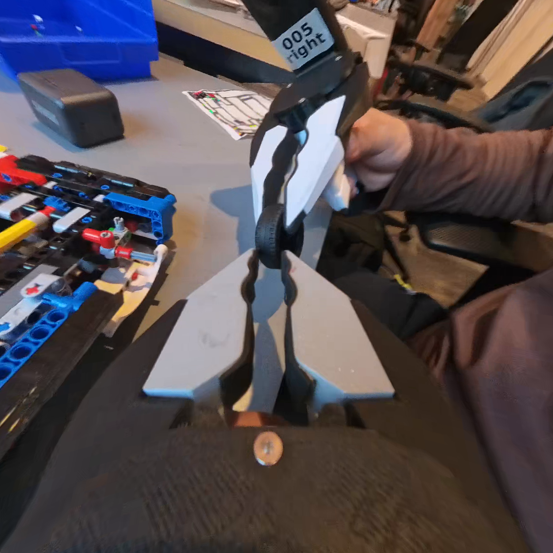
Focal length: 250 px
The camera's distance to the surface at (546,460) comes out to 15.3 cm.
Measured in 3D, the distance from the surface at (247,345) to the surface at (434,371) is 24.4 cm.
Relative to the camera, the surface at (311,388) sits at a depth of 6.9 cm.
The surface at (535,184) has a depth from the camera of 27.5 cm.
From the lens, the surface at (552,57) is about 74.8 cm away.
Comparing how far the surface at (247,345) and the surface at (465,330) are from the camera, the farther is the surface at (465,330).
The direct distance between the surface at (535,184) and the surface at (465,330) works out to 18.2 cm.
